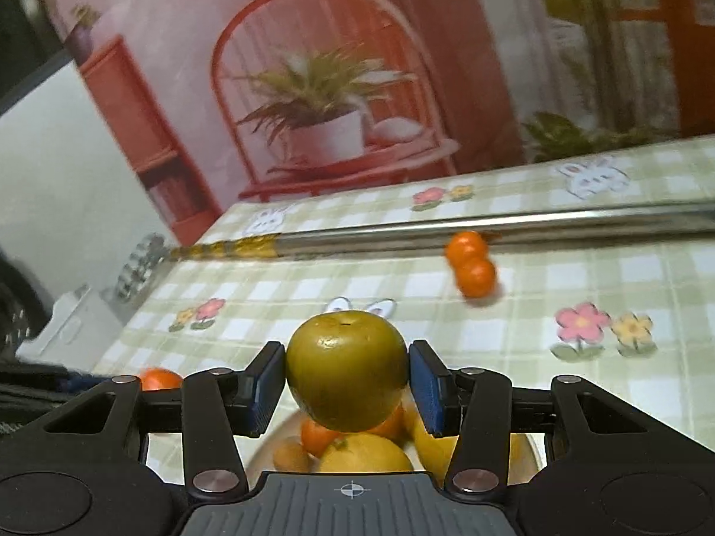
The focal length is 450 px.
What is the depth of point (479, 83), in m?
0.657
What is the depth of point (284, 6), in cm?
65.6
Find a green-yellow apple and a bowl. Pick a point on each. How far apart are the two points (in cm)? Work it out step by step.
Green-yellow apple: pixel (347, 379), depth: about 12.9 cm
Bowl: pixel (264, 450), depth: about 28.7 cm
Offset across the image: about 11.9 cm
Depth offset = 28.7 - 12.9 = 15.8 cm
Distance = sqrt(offset across the image^2 + depth offset^2) = sqrt(11.9^2 + 15.8^2) = 19.8 cm
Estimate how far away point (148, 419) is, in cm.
8.5
